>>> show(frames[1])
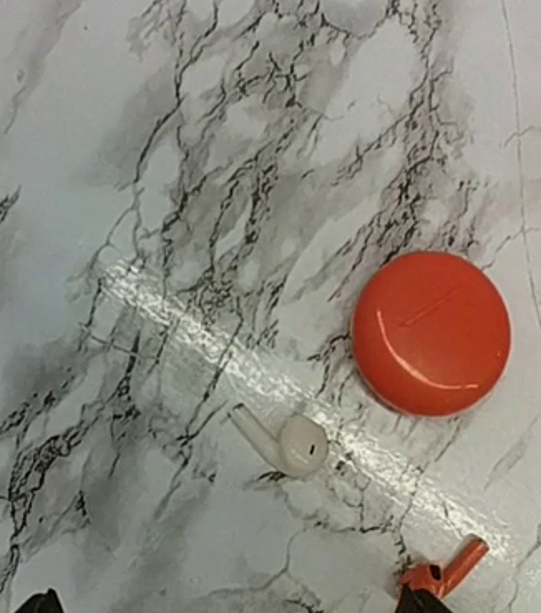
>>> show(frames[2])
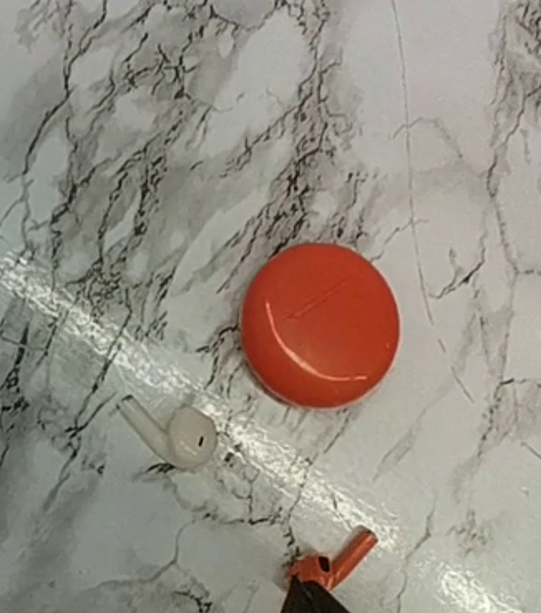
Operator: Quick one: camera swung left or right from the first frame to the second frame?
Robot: right
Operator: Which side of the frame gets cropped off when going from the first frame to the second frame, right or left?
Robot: left
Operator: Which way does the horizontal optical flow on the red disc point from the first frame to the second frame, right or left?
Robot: left
